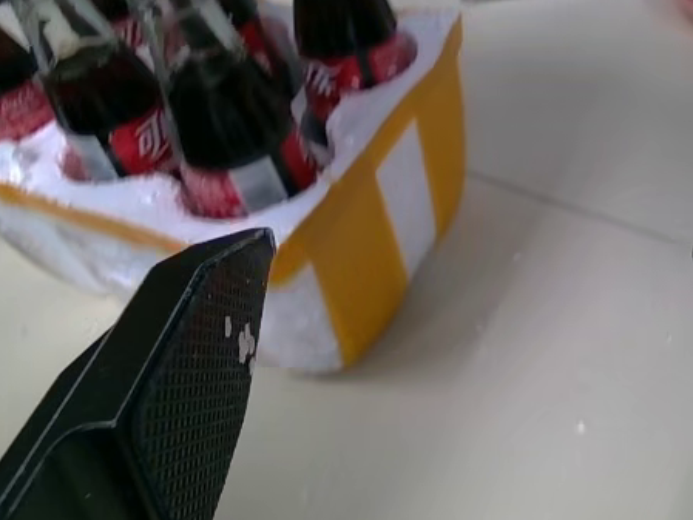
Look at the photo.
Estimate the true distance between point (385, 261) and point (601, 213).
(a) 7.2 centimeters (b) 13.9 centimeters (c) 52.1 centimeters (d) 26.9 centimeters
b
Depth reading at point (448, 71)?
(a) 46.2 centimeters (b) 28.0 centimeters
b
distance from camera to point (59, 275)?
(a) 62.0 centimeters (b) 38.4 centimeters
b
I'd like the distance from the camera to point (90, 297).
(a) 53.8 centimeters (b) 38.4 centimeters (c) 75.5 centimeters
b
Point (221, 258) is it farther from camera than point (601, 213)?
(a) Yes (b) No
b
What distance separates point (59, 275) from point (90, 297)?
2.3 centimeters
